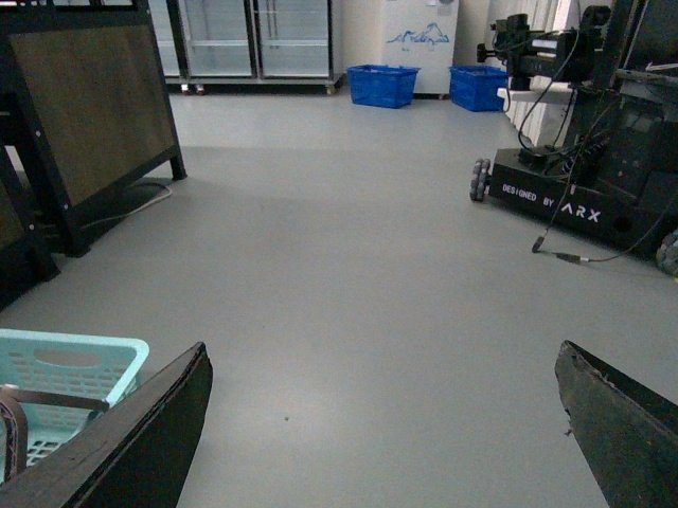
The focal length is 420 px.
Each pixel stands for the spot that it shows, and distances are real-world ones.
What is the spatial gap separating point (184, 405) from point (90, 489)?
2.5cm

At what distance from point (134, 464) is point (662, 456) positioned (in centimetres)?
8.8

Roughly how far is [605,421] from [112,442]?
9.0 cm

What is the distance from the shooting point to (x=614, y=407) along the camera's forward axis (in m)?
0.080

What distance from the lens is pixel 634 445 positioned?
76 mm

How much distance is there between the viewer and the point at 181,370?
86 mm

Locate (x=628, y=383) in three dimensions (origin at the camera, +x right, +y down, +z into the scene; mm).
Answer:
(56, 24, 81)

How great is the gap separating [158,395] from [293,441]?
2.299 feet

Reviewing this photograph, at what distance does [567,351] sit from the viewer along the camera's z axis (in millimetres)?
95

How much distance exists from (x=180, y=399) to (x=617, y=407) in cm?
8.4

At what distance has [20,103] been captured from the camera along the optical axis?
1006 mm

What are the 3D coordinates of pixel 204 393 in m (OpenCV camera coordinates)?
(-0.031, 0.031, 0.098)

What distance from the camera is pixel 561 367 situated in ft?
0.319

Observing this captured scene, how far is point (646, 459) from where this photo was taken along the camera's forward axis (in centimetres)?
7.3

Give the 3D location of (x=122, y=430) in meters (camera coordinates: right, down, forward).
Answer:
(-0.036, 0.029, 0.070)

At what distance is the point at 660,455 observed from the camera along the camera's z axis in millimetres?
70

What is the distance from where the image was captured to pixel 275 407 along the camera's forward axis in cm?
77.6
